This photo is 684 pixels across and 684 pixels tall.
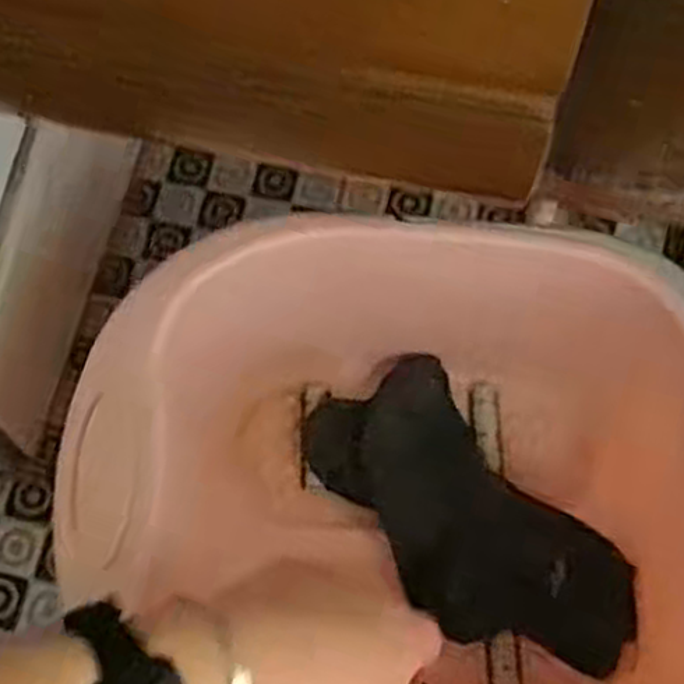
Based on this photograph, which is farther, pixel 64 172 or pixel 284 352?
pixel 284 352

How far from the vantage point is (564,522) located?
708 mm

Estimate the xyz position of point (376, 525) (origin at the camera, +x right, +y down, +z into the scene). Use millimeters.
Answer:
(23, 127, 728)

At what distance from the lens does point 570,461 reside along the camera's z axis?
28.77 inches

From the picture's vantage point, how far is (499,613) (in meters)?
0.707

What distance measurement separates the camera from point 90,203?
0.778 meters

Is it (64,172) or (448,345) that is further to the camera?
(448,345)

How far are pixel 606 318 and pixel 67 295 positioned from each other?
40.5 centimetres

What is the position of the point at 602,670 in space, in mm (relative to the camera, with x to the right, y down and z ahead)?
(166, 210, 687)

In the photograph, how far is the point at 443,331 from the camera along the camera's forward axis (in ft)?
2.552

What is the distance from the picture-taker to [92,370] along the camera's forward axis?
579 mm

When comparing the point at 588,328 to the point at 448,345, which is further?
the point at 448,345

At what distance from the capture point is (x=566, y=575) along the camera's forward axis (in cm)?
70.0

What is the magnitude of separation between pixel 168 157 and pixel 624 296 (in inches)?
16.32

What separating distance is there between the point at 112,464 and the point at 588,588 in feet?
1.089

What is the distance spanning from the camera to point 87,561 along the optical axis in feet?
1.766

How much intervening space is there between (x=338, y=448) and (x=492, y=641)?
6.57 inches

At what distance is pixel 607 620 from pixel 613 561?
0.037m

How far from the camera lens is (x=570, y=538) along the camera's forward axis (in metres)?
0.704

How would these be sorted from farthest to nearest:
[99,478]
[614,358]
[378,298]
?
1. [378,298]
2. [614,358]
3. [99,478]

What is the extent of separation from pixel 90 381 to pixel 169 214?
32.2 cm

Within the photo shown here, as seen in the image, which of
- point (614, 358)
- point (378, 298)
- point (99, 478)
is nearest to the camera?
point (99, 478)

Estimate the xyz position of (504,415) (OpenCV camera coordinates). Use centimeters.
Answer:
(11.9, 5.3, 76.8)
